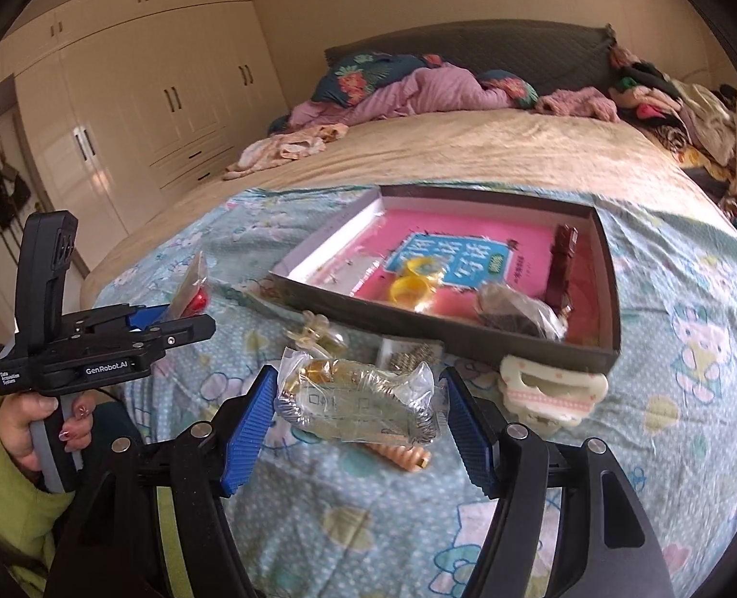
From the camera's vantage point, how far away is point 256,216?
1.751 ft

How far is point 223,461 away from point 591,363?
0.19 m

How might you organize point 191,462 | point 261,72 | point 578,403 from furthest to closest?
point 261,72, point 578,403, point 191,462

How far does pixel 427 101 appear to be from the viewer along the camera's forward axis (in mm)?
1198

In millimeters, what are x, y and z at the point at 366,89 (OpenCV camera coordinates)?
(-1, -1033, 1193)

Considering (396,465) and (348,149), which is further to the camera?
(348,149)

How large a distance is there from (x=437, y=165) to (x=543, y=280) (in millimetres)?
398

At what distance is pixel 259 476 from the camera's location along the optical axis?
0.17 m

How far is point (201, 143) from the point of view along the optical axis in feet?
6.07

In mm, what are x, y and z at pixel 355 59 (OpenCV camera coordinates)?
(-56, -1251, 1170)

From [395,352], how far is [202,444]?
147 mm

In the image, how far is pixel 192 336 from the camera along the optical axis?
0.18 metres

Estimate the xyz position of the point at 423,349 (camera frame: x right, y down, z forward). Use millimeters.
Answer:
(37, 34, 193)

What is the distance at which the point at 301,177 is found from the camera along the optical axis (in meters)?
0.68

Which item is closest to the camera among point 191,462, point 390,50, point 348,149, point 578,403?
point 191,462

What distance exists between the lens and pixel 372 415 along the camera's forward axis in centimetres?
10.5

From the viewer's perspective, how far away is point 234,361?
0.824ft

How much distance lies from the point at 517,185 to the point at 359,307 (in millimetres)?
354

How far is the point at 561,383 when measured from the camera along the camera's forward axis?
14.7 cm

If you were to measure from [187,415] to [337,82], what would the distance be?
147.9 centimetres

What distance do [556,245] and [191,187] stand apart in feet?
7.99

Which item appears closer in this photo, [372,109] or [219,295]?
[219,295]

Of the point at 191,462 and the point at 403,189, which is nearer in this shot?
the point at 191,462
